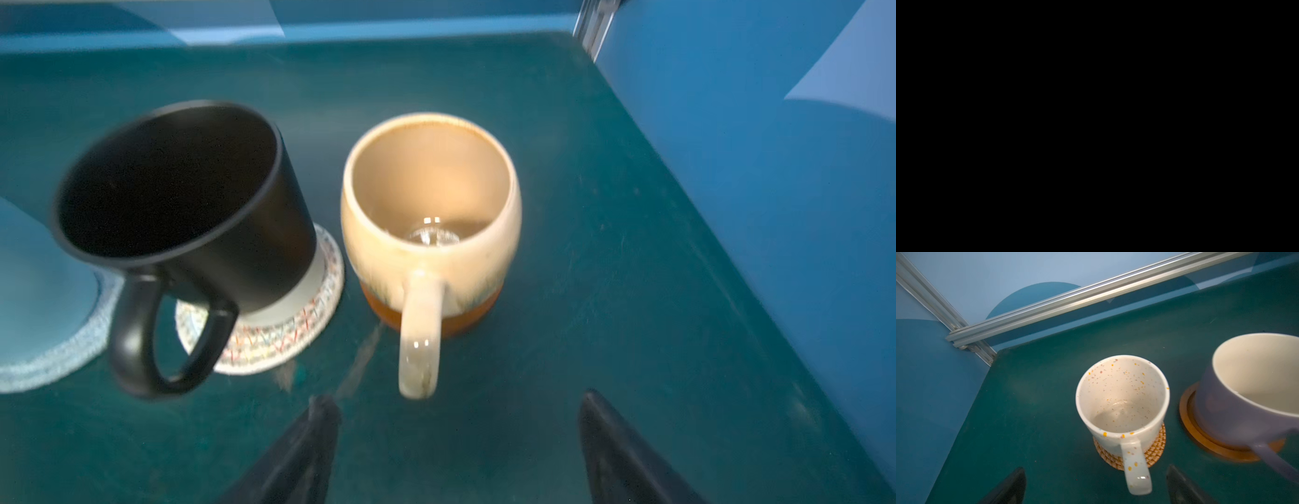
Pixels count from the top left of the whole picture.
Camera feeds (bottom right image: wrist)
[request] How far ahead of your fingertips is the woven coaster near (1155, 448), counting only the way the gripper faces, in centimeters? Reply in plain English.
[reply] Along where the gripper points, the separation between its tips and the woven coaster near (1155, 448) is 7.0 centimeters.
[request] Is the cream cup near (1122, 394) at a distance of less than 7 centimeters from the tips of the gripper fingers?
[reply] No.
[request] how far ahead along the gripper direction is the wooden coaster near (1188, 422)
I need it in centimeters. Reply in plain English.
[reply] For the fingertips to be even with the wooden coaster near (1188, 422), the arm must advance 8.7 centimeters.
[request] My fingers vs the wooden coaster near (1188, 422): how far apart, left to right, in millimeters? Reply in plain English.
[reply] The arm's lateral step to align the jaws with the wooden coaster near (1188, 422) is 127 millimeters to the right.
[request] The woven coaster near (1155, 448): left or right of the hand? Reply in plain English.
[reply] Aligning the TCP with the woven coaster near (1155, 448) requires a shift to the right.
